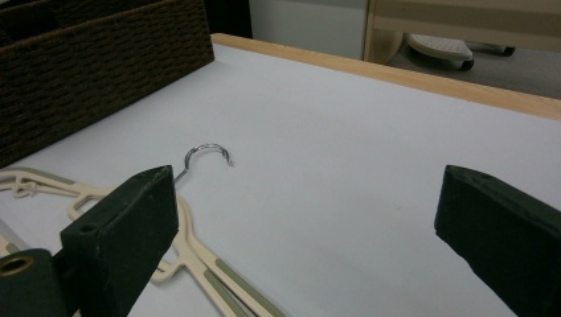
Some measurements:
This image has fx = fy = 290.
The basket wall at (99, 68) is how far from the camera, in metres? about 0.39 m
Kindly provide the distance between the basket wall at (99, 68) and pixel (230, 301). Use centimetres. about 36 cm
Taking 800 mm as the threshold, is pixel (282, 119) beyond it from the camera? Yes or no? no
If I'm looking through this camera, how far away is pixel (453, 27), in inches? about 48 in
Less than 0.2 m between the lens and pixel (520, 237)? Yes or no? yes
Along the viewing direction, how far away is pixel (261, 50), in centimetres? about 61 cm
